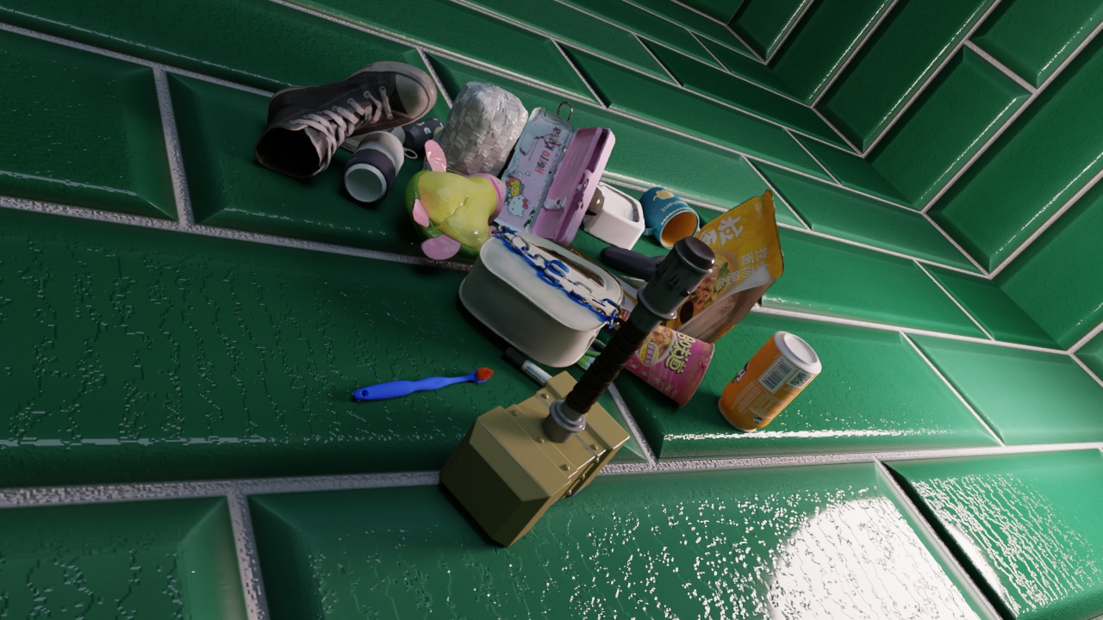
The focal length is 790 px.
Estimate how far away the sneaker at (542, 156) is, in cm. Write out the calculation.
Opposite edges: (566, 100), (504, 224)
Real size across the line of sight: about 22.8 cm
Size in pixels = sqrt((566 - 504)^2 + (224 - 100)^2) = 139 px
Distance from the camera = focal length * real size / size in pixels = 790 * 22.8 / 139 = 129.6 cm
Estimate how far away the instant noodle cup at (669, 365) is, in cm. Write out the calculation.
Opposite edges: (644, 340), (702, 379)
Real size across the line of sight: about 9.5 cm
Size in pixels = sqrt((702 - 644)^2 + (379 - 340)^2) = 70 px
Distance from the camera = focal length * real size / size in pixels = 790 * 9.5 / 70 = 107.2 cm
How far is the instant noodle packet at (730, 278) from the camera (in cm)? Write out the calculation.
Opposite edges: (761, 194), (711, 343)
Real size across the line of sight: about 23.6 cm
Size in pixels = sqrt((761 - 711)^2 + (343 - 194)^2) = 157 px
Distance from the camera = focal length * real size / size in pixels = 790 * 23.6 / 157 = 118.8 cm
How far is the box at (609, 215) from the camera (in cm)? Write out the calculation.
Opposite edges: (589, 204), (643, 232)
Real size across the line of sight: about 10.5 cm
Size in pixels = sqrt((643 - 589)^2 + (232 - 204)^2) = 61 px
Distance from the camera = focal length * real size / size in pixels = 790 * 10.5 / 61 = 136.0 cm
